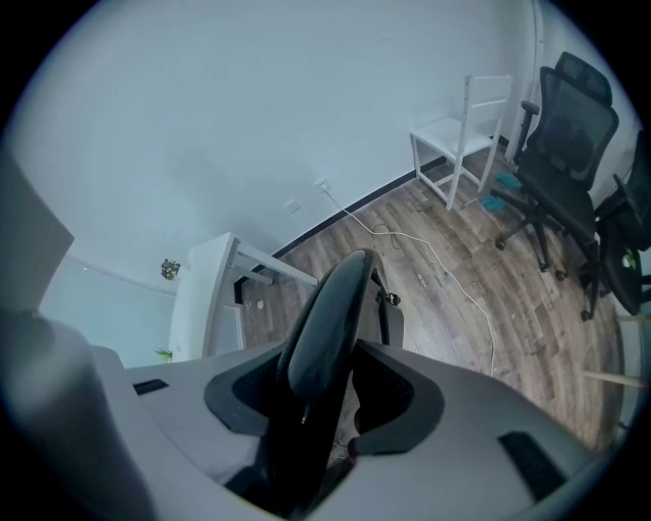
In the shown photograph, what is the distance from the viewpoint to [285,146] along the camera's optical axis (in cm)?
68.5

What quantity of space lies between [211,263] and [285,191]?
63.6 cm

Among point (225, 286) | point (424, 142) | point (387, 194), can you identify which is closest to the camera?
point (225, 286)

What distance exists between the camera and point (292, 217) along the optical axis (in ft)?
3.683

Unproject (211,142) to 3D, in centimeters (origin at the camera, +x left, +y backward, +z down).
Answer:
(56.5, -53.0, -60.9)

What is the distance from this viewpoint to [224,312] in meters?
1.343

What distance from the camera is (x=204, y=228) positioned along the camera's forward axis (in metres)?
0.928

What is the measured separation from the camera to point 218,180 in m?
0.708

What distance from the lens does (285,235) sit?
1259 millimetres

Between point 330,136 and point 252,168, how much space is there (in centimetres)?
46.6

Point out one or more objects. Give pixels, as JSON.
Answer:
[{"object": "backrest", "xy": [488, 90]}]

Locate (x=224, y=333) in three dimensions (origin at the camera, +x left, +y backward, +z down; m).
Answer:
(0.966, -1.244, 0.644)

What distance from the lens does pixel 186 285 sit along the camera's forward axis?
0.671 metres

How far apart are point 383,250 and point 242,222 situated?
1031 millimetres

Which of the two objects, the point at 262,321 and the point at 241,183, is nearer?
the point at 241,183

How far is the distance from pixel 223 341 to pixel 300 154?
1.629 m

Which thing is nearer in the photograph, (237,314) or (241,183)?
(241,183)

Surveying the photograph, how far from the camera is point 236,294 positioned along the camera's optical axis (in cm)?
154.7
